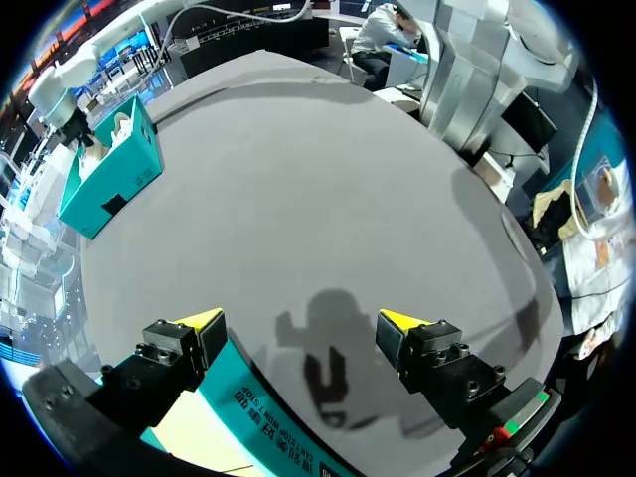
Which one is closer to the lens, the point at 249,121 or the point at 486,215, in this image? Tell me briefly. That would be the point at 486,215.
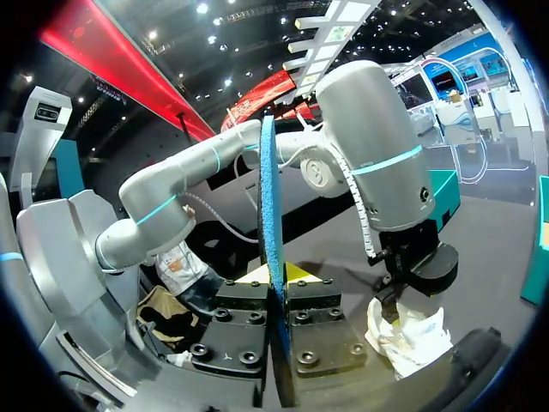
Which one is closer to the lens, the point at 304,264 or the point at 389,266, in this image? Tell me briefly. That would be the point at 389,266.
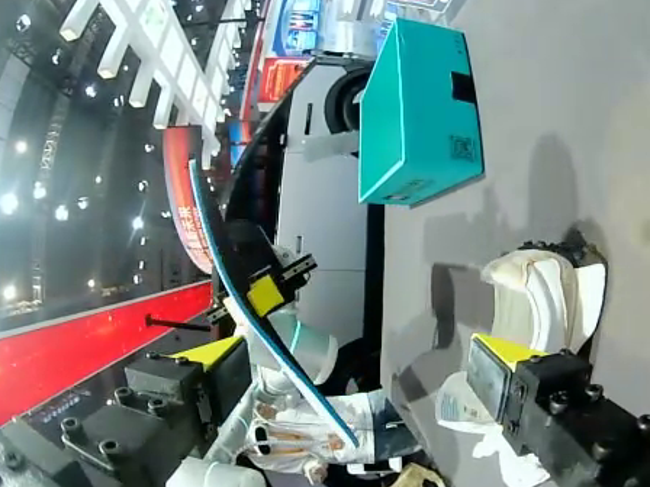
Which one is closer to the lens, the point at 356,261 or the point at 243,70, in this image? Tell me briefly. That would be the point at 356,261.
